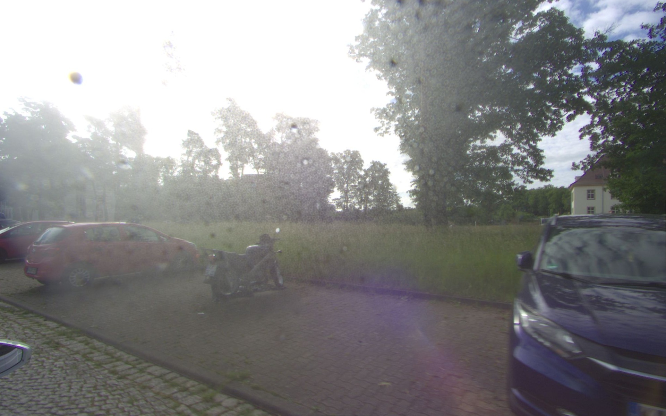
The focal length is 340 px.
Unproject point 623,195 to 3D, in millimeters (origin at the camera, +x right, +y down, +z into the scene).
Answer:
(32599, -2056, 38275)

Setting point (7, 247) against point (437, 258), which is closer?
point (437, 258)

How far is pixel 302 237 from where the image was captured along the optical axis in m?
8.85

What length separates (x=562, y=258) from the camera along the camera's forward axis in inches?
177

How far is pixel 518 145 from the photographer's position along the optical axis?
83.3 feet

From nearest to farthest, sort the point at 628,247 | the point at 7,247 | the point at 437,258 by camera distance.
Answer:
the point at 628,247, the point at 437,258, the point at 7,247

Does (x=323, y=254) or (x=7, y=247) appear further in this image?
(x=7, y=247)

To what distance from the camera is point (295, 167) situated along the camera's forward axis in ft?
190

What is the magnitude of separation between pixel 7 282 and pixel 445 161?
20163 millimetres

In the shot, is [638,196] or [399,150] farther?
[638,196]

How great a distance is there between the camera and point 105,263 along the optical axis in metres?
8.02

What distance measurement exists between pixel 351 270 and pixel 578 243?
5.04 m

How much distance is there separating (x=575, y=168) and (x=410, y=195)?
2765 cm

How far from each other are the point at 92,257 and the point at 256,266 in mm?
4085

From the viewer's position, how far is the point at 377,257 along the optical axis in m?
8.11

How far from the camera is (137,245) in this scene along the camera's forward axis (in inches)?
341

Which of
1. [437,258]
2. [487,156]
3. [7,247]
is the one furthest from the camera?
[487,156]

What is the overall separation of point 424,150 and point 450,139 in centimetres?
158

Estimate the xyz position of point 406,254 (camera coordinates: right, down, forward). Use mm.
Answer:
(1821, 968, 8548)

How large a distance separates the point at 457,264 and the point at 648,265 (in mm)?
4059

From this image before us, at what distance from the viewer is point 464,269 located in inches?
283

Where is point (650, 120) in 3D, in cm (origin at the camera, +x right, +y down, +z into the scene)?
(1627, -463, 1745)

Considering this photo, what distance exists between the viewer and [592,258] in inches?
171
